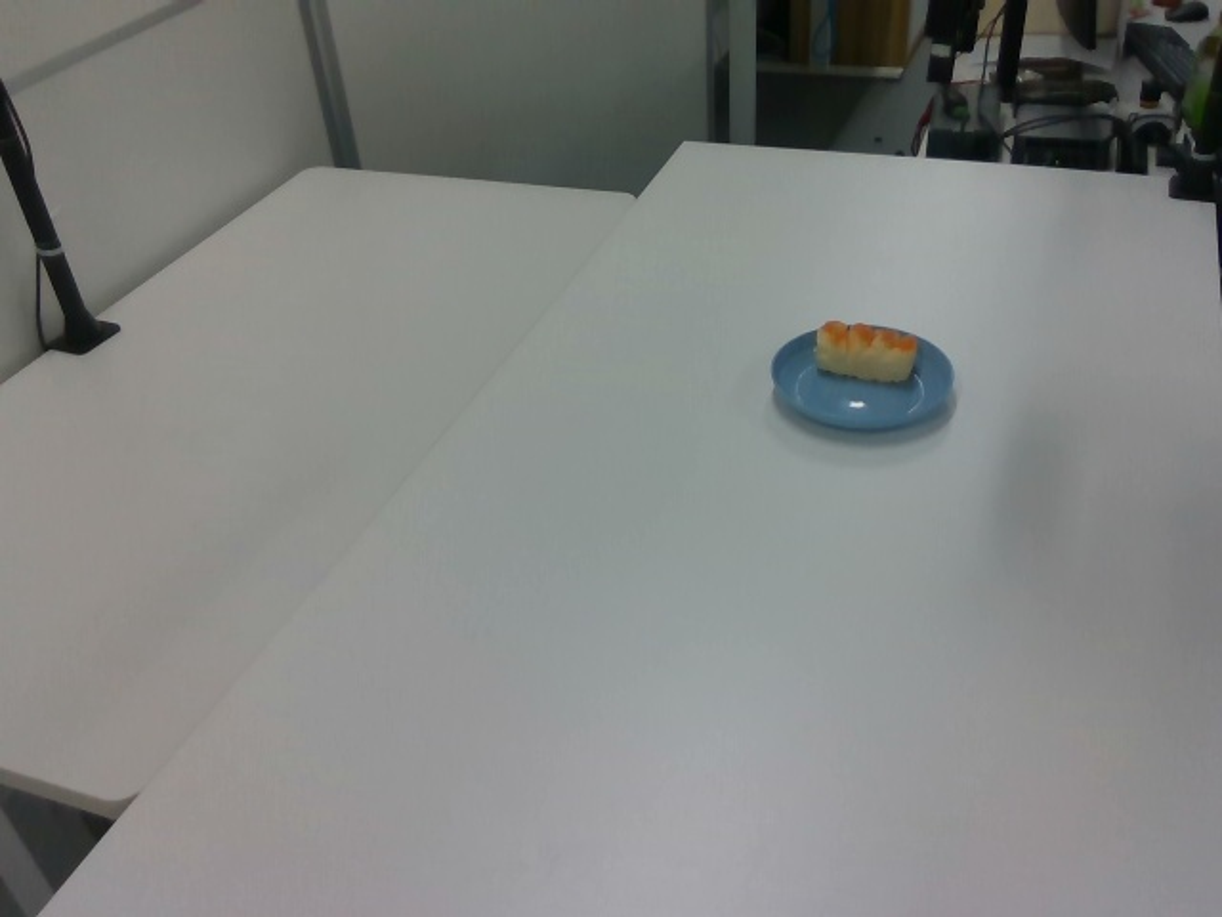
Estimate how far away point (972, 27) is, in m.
1.095
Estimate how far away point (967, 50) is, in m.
1.109
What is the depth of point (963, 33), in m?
1.102
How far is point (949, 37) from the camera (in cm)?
99.5
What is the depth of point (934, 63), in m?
1.031
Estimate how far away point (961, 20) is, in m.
1.010
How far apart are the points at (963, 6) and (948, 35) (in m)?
0.038
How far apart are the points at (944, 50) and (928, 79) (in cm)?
3.2
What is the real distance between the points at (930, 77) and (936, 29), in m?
0.050
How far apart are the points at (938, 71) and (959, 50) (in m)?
0.098
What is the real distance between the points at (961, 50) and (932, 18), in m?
0.132
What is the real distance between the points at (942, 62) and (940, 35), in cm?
3.3
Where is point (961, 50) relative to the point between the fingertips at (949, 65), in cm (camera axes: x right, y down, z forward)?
2.0, -2.5, 3.0
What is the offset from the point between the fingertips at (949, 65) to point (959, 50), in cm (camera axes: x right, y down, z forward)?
1.8, -2.5, 3.1
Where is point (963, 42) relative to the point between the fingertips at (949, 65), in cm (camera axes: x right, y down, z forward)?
2.0, -3.0, 2.6
